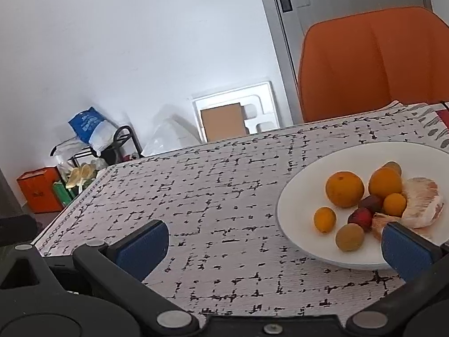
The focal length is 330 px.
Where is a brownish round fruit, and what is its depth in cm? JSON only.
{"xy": [349, 238], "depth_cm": 29.3}
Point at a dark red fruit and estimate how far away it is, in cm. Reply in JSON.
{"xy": [361, 216], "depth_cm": 31.1}
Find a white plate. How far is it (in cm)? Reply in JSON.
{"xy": [302, 196], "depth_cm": 36.7}
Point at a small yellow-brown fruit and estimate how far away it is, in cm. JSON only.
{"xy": [324, 218], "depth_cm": 32.4}
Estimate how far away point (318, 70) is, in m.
0.781
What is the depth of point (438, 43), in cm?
76.0
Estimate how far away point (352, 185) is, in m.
0.349
